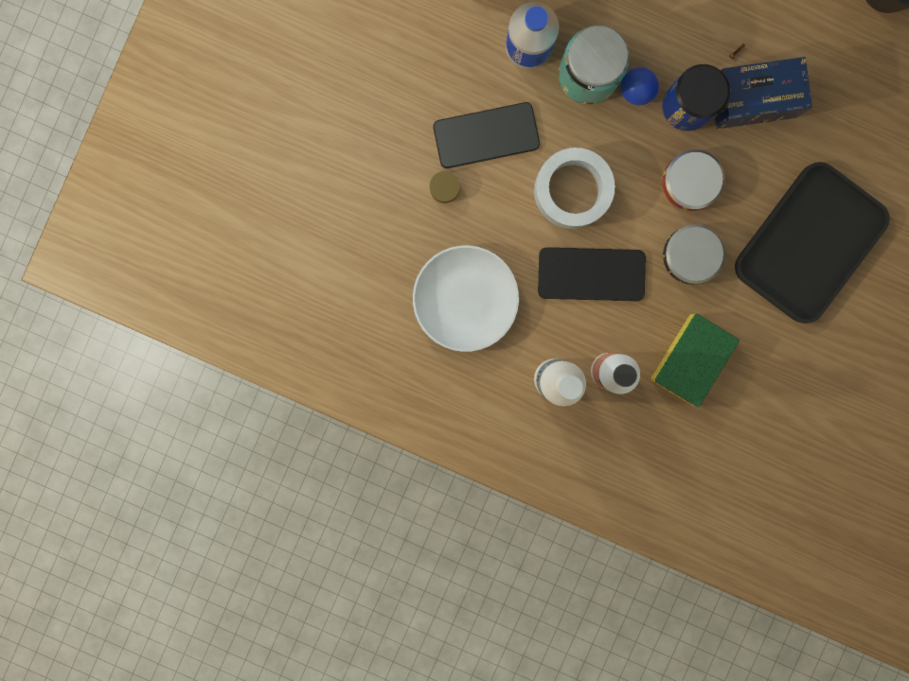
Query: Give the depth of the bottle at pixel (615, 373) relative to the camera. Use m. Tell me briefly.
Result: It's 1.50 m away.
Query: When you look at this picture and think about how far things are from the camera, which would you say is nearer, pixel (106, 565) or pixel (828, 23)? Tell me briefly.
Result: The closer one is pixel (828, 23).
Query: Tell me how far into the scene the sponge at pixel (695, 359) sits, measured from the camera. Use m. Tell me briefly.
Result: Around 1.61 m.
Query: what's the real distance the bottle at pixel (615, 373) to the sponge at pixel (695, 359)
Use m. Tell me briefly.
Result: Estimated: 0.18 m.
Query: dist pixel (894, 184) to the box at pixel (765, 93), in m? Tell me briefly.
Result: It comes to 0.25 m.
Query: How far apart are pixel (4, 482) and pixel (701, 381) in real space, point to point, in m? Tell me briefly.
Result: Best guess: 1.56 m.
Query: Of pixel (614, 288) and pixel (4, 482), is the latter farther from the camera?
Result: Yes
